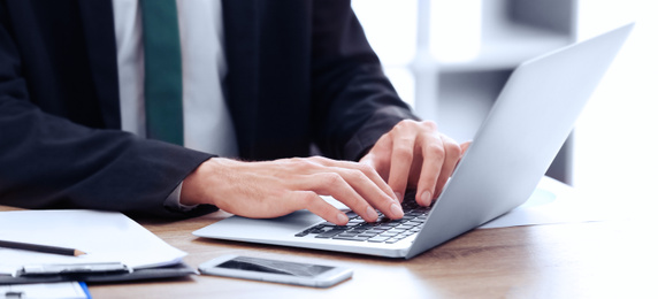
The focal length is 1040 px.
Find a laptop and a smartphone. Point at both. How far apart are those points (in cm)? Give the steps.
Laptop: at (476, 173), depth ≈ 87.3 cm
Smartphone: at (275, 270), depth ≈ 82.2 cm
Difference across the image ≈ 18.2 cm
Depth difference = 87.3 − 82.2 = 5.1 cm
Straight-line distance = √(difference across the image² + depth difference²) = √(18.2² + 5.1²) = 18.9 cm
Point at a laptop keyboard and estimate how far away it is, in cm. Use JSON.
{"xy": [374, 228], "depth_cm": 93.9}
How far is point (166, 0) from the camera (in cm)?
135.1
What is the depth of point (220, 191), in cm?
101.8
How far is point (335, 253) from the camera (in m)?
0.89
